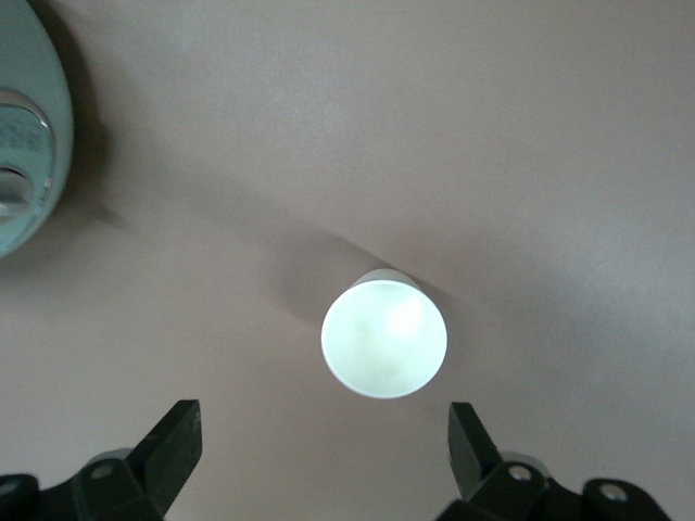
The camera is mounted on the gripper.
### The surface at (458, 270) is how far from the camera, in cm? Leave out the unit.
33.0

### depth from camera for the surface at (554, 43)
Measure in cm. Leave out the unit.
29.2

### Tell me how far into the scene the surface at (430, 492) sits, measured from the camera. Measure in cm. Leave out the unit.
37.2

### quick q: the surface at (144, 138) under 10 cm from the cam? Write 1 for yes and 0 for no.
0

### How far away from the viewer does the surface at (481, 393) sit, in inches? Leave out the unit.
13.7

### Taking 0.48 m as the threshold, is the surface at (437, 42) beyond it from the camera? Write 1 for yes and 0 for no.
0

